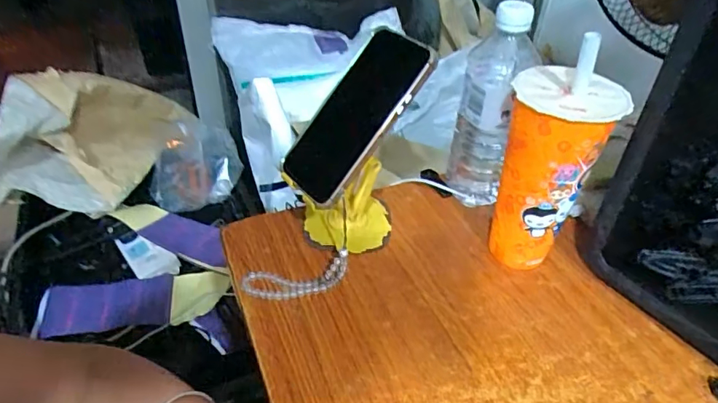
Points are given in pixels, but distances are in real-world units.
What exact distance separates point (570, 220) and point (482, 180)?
0.338 ft

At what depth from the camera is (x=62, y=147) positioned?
1.010 meters

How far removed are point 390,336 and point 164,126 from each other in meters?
0.995

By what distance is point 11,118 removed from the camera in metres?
0.993

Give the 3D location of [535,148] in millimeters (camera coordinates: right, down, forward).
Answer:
(141, -42, 400)

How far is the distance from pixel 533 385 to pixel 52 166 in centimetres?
100.8

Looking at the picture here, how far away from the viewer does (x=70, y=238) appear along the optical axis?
3.072 ft

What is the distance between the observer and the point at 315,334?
1.384 feet

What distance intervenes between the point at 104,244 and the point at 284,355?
2.199 ft

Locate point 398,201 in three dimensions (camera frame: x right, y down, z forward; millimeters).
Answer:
(45, 0, 565)

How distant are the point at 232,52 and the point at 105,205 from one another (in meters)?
0.408

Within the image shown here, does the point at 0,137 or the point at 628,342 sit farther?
the point at 0,137

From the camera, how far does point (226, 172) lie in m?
1.050

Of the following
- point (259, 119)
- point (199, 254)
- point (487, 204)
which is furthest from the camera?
point (199, 254)

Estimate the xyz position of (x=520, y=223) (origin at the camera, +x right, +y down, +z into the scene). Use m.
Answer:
(0.146, 0.020, 0.454)

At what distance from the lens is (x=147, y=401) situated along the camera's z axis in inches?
12.26

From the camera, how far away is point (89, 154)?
1.035 metres

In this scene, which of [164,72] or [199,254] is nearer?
[199,254]

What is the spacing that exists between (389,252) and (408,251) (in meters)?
0.019

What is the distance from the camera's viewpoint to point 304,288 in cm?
45.7

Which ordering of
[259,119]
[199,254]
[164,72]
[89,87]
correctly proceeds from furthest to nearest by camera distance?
[164,72] → [89,87] → [199,254] → [259,119]

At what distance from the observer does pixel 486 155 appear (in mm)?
526
